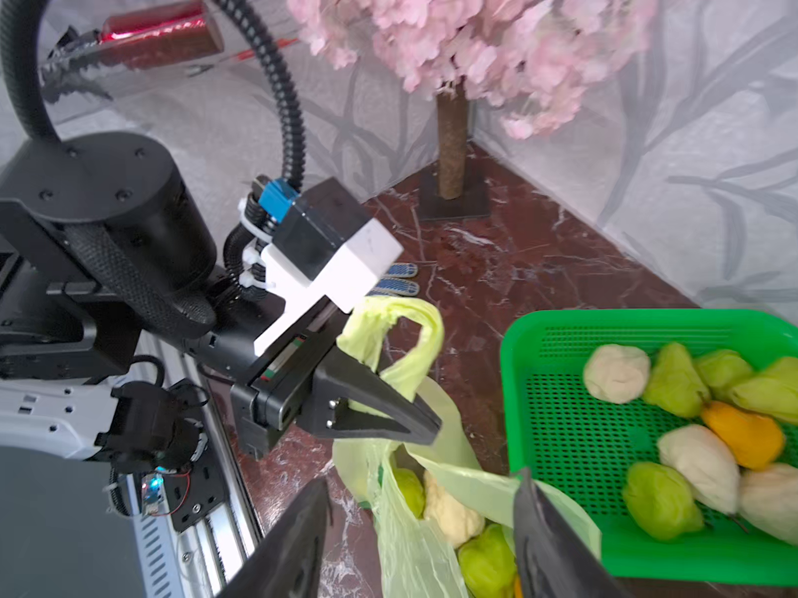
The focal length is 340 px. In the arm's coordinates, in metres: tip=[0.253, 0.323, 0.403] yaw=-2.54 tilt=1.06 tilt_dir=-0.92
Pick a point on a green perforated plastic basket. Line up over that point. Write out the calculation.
Green perforated plastic basket: at (580, 439)
Where the gripper would land: (443, 531)
Offset right in the picture ≈ 0.189 m
Offset up in the picture ≈ 0.102 m
Picture right, in the arm's axes = (cos(yaw), sin(yaw)) = (cos(-2.54), sin(-2.54)) = (-0.824, -0.566)
Picture up, in the arm's axes = (-sin(yaw), cos(yaw)) = (0.566, -0.824)
Move = offset right · picture right + offset up · picture up = 0.189 · (-0.824, -0.566) + 0.102 · (0.566, -0.824) = (-0.098, -0.191) m
Target = tip + move = (0.253, 0.323) + (-0.098, -0.191) = (0.155, 0.132) m
Length of the move = √((-0.098)² + (-0.191)²) = 0.215 m
Lined up to begin with (within 0.02 m)? 0.215 ≥ 0.02, so no
